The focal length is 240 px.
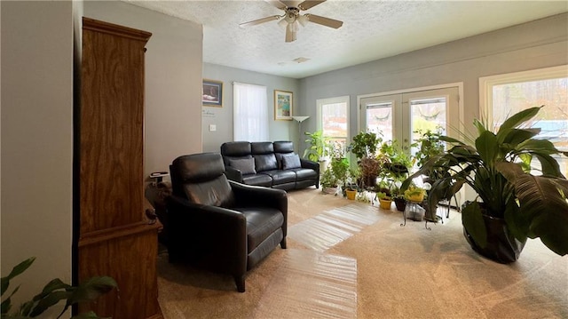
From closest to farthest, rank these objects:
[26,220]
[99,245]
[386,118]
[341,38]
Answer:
[26,220] → [99,245] → [341,38] → [386,118]

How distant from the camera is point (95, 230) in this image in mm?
1269

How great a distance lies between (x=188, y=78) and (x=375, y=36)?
2676mm

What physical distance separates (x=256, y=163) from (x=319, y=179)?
4.33 feet

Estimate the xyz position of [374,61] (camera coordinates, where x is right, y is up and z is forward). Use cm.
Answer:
(176, 188, 464)

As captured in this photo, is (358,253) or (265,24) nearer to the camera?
(358,253)

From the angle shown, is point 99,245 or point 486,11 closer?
point 99,245

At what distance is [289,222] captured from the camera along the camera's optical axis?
10.2 ft

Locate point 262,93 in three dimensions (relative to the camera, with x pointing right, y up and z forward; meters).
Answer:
(-0.50, 1.51, 5.54)

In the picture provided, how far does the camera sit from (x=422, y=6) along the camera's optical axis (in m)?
2.64

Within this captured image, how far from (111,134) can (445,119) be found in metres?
4.40

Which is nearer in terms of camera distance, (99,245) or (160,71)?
(99,245)

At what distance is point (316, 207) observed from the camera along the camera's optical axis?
12.1 ft

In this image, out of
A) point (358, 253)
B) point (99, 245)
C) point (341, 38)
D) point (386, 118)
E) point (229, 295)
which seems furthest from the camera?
point (386, 118)

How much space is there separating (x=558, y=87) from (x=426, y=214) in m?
2.23

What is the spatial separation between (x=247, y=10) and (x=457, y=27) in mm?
2765

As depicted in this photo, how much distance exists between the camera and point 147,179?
2.79 meters

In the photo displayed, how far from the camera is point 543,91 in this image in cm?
304

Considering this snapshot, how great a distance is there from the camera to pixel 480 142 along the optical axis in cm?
199

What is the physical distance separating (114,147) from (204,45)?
121 inches

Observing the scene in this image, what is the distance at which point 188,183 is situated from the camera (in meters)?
2.11

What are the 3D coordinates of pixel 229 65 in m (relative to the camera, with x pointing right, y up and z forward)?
(-1.11, 1.91, 4.88)

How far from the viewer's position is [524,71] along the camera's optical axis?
3.08 m
